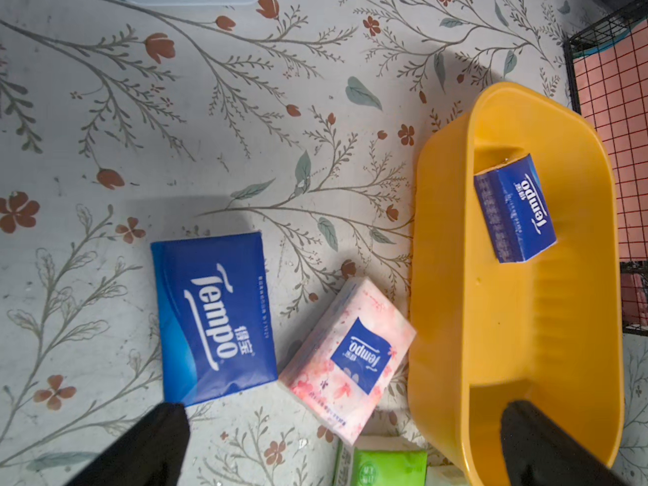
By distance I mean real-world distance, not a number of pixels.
Judging from the image, how far is the spot at [393, 81] from the spot at [29, 242]? Tell me briefly.
Answer:
Straight line: 9.5 inches.
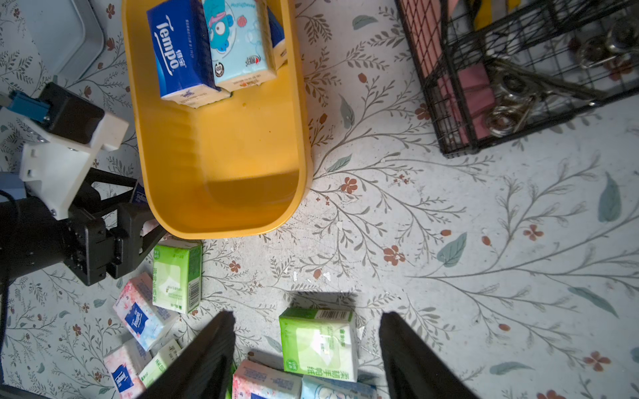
Judging from the image, how far is the spot at [221, 355] from the spot at [252, 381]? Tell me briefly.
Answer:
Straight line: 8.7 inches.
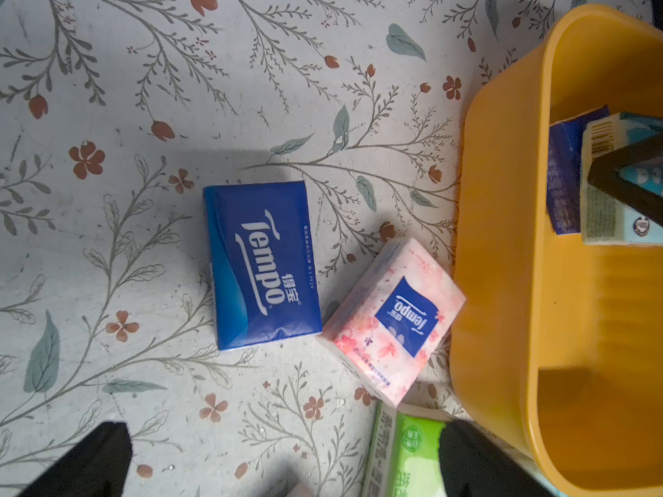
Judging from the image, how far is the spot at [228, 103] from the spot at [418, 202]? Tell me briefly.
Answer:
Straight line: 5.3 inches.
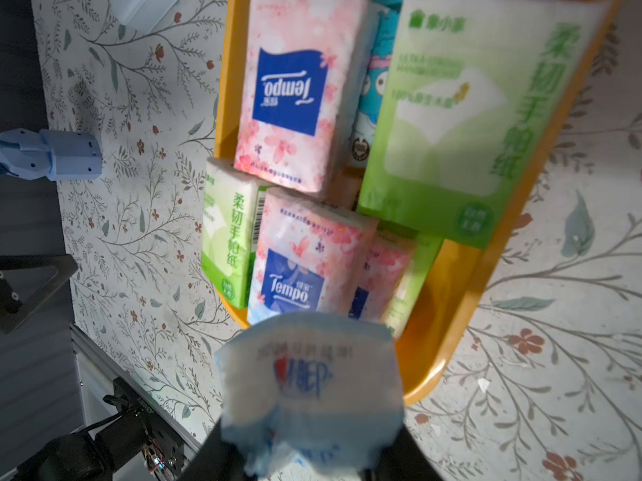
Judging from the image, how far is the spot at [207, 125] from the spot at [71, 71]? Tell me briefly.
Answer:
Straight line: 11.9 inches.
